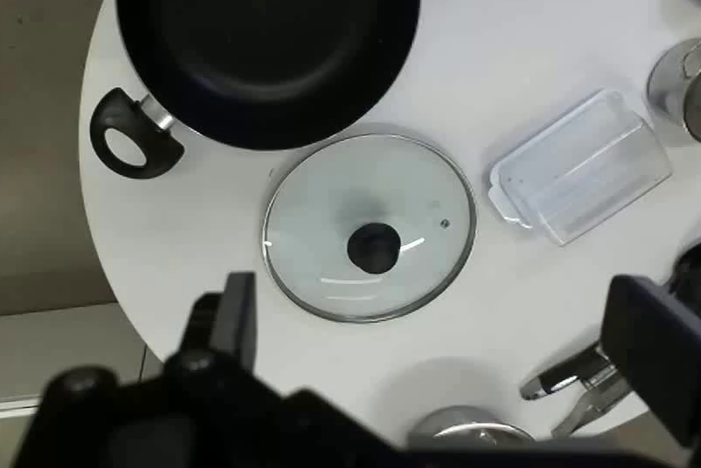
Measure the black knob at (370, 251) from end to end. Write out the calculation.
Physical size ≈ 5.6 cm
Edge pixels: (357, 265), (393, 229)
Size in the image = √((393 - 357)² + (265 - 229)²) = 51 px
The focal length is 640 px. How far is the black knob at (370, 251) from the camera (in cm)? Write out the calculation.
Depth = focal length · physical size / size in the image = 640 · 5.6 / 51 = 70.3 cm
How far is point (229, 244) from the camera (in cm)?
72.7
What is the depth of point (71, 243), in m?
1.50
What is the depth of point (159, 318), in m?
0.77
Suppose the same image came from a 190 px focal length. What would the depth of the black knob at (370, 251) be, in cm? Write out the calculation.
Depth = focal length · physical size / size in the image = 190 · 5.6 / 51 = 20.9 cm
